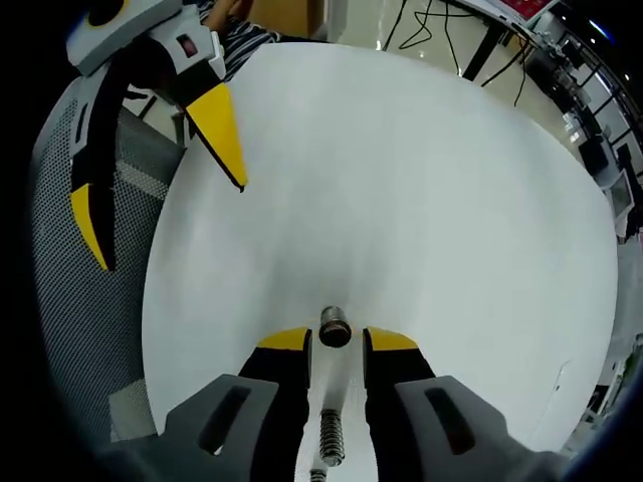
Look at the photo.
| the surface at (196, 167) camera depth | 17 centimetres. |
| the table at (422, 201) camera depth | 17 centimetres. |
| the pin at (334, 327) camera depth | 10 centimetres. |
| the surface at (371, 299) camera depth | 15 centimetres. |
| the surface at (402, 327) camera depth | 15 centimetres. |
